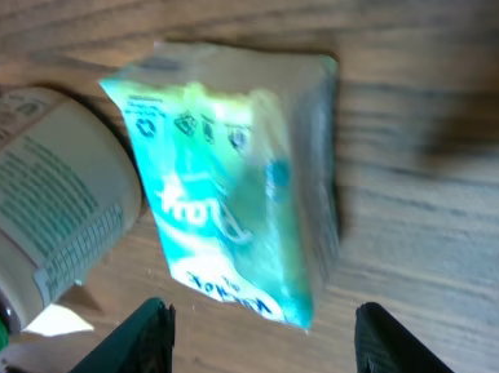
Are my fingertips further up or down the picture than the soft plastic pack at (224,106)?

Down.

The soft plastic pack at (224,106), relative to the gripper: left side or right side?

Left.

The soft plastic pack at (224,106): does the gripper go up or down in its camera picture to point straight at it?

Up.

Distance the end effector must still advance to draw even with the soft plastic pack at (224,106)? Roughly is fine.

Roughly 12 millimeters.

